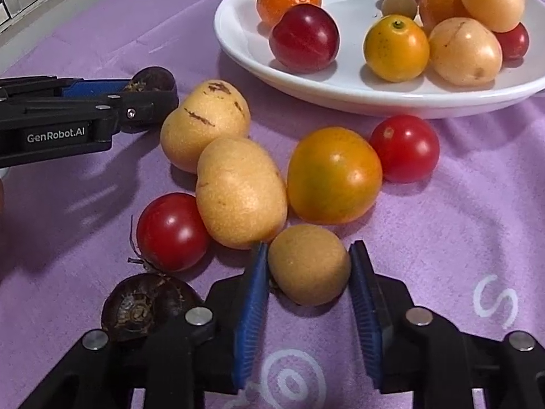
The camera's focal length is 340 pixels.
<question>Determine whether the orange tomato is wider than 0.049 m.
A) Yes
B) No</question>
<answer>B</answer>
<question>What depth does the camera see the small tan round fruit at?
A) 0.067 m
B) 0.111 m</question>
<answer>B</answer>
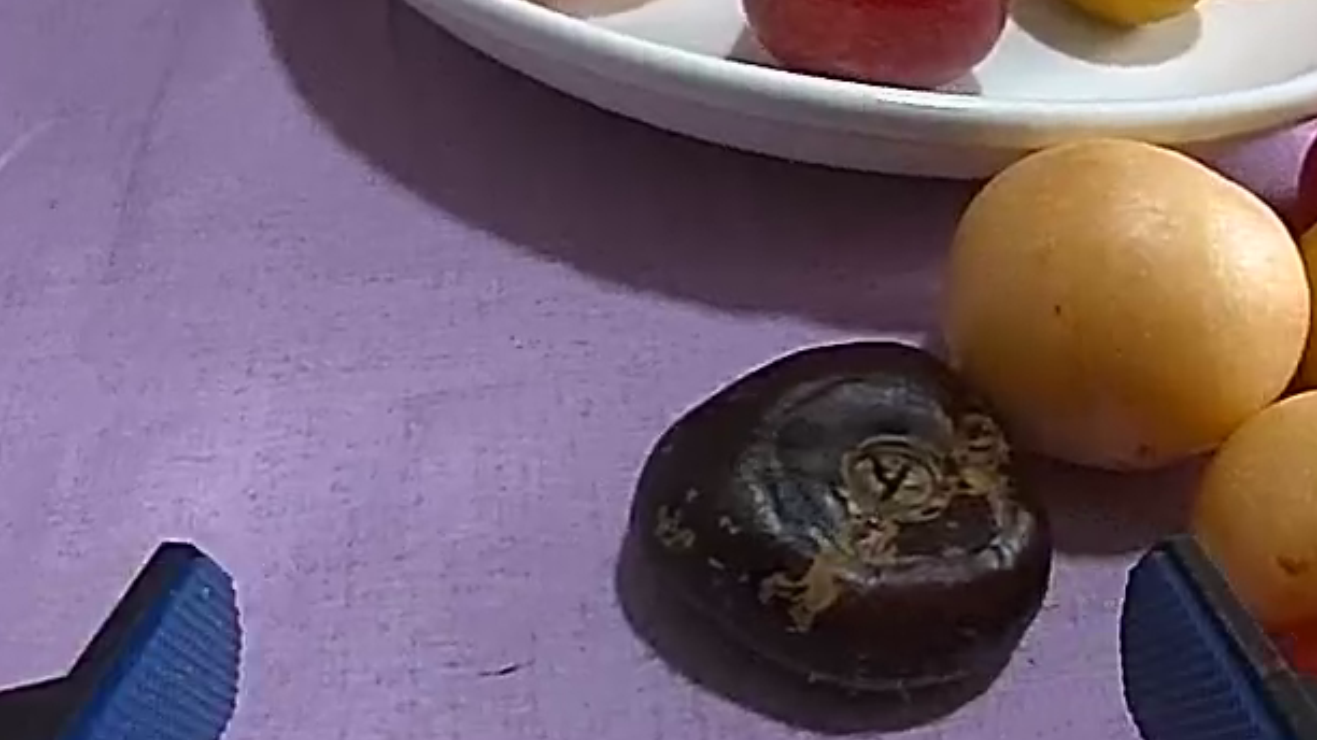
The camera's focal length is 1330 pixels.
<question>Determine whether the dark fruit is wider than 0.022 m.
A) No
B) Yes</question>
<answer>B</answer>
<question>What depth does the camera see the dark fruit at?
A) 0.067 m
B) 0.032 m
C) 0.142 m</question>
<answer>C</answer>
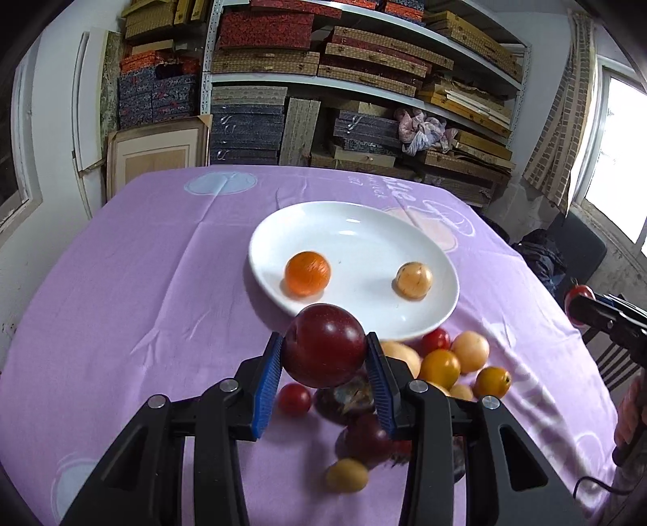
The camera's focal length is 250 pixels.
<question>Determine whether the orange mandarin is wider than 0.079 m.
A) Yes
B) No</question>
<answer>B</answer>
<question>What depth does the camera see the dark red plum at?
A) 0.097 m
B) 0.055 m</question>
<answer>A</answer>
